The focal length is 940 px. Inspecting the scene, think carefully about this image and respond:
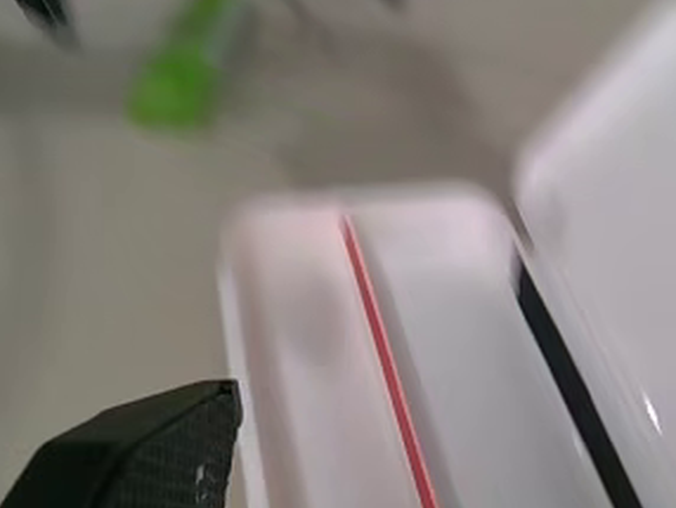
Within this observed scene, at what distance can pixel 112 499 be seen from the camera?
71 millimetres

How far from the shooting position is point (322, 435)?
250 millimetres

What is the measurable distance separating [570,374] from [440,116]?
0.145 m

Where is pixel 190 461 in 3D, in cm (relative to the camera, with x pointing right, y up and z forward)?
(-1.4, -1.9, 8.9)

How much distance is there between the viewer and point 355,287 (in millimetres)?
297

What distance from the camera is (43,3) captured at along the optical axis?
0.252m

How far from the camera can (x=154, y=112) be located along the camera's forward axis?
365 mm

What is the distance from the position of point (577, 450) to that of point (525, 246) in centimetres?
8.1

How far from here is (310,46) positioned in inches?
16.18

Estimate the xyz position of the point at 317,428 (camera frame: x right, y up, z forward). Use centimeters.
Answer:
(-0.5, -4.7, 25.2)

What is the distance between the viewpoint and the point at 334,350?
0.275 m

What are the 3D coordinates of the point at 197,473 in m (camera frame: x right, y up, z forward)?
(-0.013, -0.021, 0.090)

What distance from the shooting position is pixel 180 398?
0.318ft

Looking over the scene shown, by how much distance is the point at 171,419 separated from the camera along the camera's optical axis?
86 millimetres
